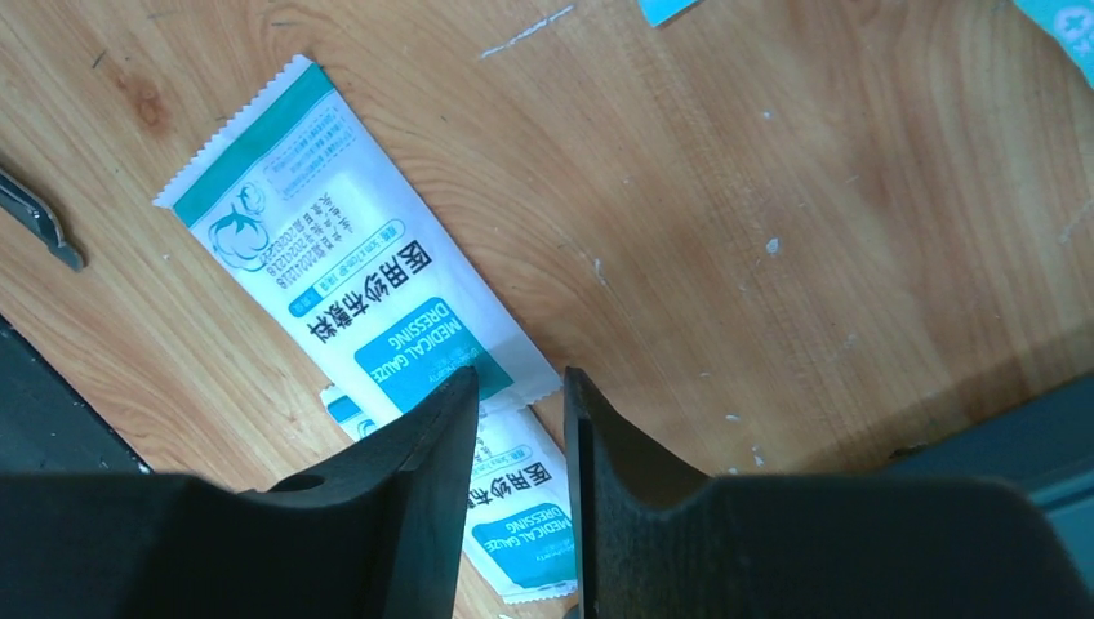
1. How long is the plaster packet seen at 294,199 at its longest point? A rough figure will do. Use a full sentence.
The real-world length of the plaster packet seen at 294,199 comes to approximately 11 cm.
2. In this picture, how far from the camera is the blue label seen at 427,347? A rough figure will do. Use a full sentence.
From the lens, the blue label seen at 427,347 is about 15 cm away.
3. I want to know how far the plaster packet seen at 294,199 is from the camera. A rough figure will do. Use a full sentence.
The camera is separated from the plaster packet seen at 294,199 by 14 cm.
